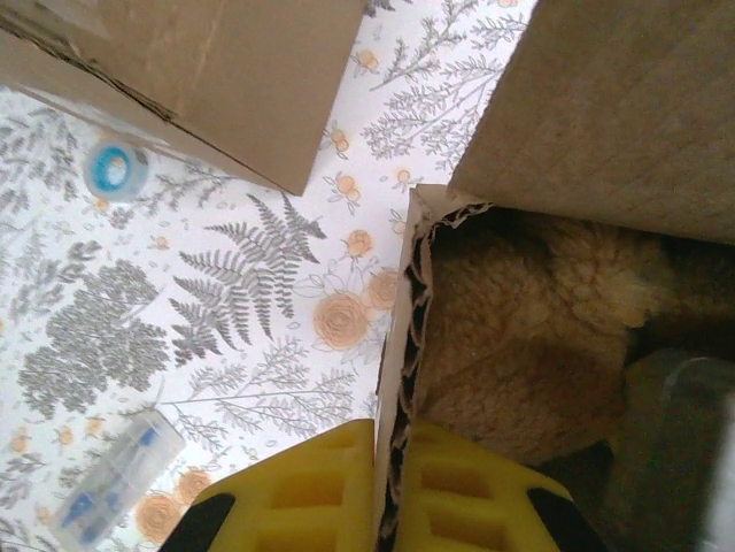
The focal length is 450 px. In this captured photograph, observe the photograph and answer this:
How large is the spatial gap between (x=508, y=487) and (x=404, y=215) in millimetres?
268

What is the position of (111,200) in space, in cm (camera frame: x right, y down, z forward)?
(-21.0, -6.1, 35.8)

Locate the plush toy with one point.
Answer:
(517,334)

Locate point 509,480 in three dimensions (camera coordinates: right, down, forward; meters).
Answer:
(0.020, 0.030, 0.066)

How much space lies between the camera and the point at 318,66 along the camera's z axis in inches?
11.27

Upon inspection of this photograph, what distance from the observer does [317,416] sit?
1.081 ft

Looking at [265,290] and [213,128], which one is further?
[265,290]

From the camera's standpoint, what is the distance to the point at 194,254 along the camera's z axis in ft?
1.156

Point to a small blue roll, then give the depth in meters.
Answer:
(115, 169), 0.354 meters

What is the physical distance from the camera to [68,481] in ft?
1.206

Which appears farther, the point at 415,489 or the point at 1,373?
the point at 1,373

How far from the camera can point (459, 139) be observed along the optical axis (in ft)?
1.038

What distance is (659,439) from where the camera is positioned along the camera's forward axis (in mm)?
84

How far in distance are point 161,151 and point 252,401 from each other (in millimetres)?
194

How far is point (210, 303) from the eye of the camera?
13.72 inches

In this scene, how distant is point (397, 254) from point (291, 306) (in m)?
0.089

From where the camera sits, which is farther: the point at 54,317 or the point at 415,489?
the point at 54,317

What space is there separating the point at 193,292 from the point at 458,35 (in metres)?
0.277

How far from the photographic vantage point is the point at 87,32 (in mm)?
135

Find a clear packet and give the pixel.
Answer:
(115,477)
